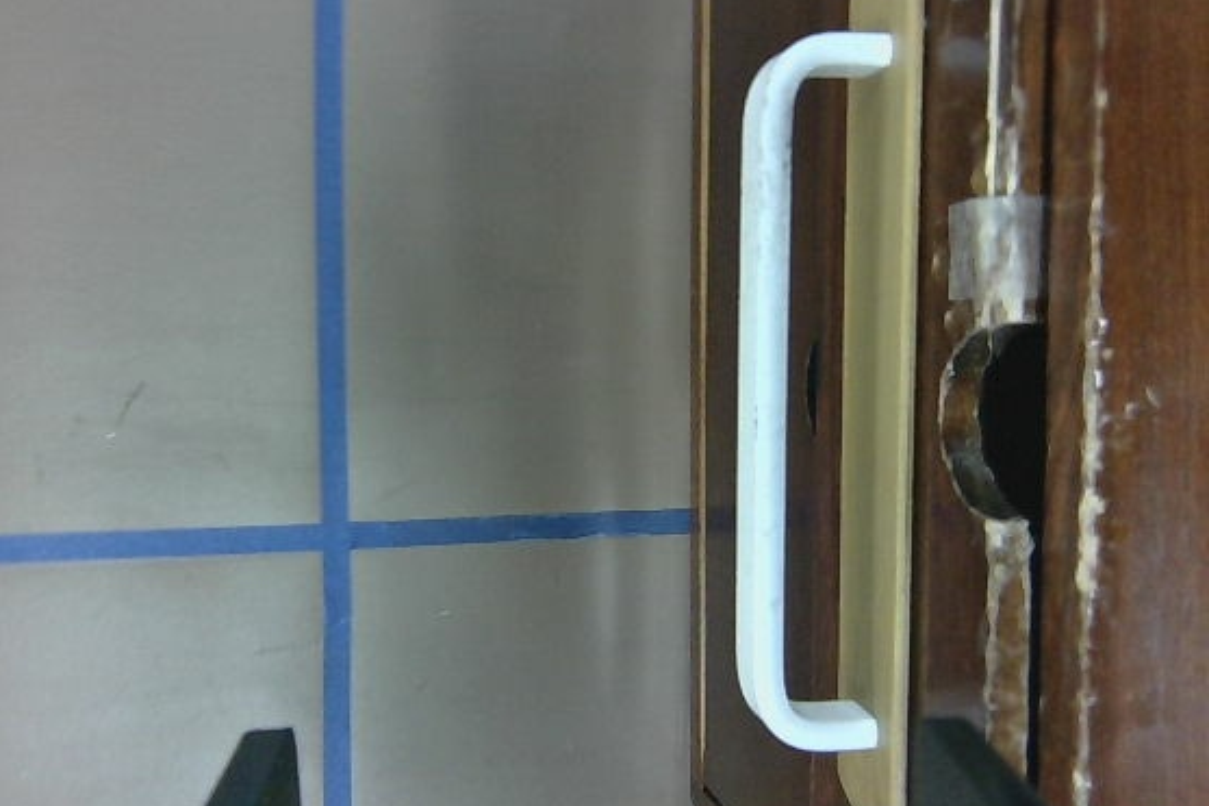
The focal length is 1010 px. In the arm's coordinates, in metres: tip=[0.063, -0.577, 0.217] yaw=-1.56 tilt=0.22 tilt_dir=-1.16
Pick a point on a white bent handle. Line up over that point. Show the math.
White bent handle: at (834, 726)
Spot straight below the gripper: (441, 522)
Error right in the image ≈ 0.073 m
Error up in the image ≈ -0.026 m
Image right, in the arm's axes = (cos(yaw), sin(yaw)) = (cos(-1.56), sin(-1.56)) = (0.011, -1.000)
Image up, in the arm's axes = (-sin(yaw), cos(yaw)) = (1.000, 0.011)
Move = error right · image right + error up · image up = 0.073 · (0.011, -1.000) + (-0.026) · (1.000, 0.011) = (-0.025, -0.073) m
Target = tip + move = (0.063, -0.577) + (-0.025, -0.073) = (0.038, -0.650) m
Length of the move = √((-0.025)² + (-0.073)²) = 0.077 m
Lined up before the move (within 0.02 m)? 0.077 ≥ 0.02, so no
